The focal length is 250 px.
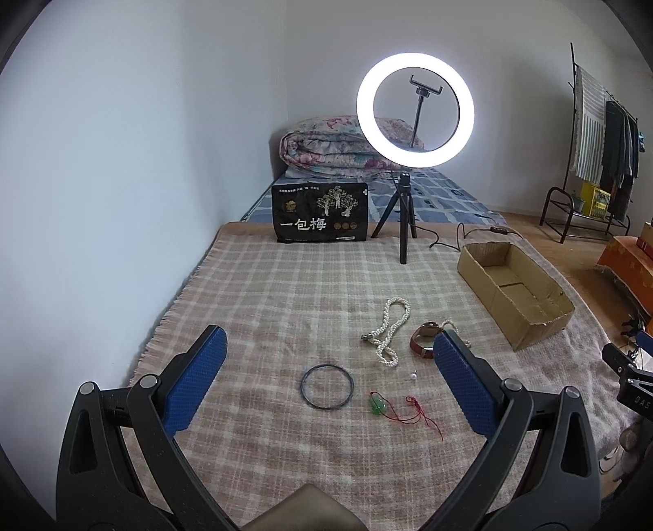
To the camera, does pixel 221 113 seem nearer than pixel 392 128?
Yes

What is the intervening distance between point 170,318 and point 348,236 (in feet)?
1.470

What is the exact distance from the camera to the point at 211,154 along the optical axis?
1.933ft

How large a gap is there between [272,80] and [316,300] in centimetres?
119.1

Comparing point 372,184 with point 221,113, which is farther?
point 372,184

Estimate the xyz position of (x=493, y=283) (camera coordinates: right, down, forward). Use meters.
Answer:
(0.296, 0.046, 0.377)

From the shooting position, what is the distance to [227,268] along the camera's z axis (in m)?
0.535

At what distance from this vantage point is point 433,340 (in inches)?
14.20

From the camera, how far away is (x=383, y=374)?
0.316 m

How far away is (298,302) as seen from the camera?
44.5 centimetres

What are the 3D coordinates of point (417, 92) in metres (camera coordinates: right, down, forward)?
(0.183, -0.335, 0.407)

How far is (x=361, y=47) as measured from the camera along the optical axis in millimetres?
1223

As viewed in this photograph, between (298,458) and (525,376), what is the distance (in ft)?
1.140

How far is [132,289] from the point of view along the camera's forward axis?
0.330m

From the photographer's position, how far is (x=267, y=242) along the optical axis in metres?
0.639

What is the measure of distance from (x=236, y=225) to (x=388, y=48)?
1546 mm

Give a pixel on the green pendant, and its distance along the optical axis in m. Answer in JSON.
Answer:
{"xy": [378, 404], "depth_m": 0.277}

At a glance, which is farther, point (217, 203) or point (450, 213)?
point (450, 213)
